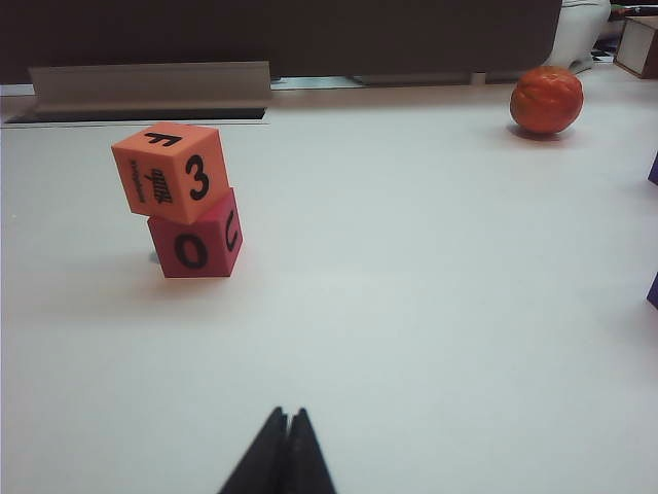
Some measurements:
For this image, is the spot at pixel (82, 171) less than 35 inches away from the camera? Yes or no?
Yes
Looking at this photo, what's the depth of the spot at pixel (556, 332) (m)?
0.295 metres
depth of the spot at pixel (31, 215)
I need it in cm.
44.3 centimetres
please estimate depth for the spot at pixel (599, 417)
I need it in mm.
245 millimetres
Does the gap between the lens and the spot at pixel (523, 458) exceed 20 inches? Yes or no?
No
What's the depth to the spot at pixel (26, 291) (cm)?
34.8 centimetres
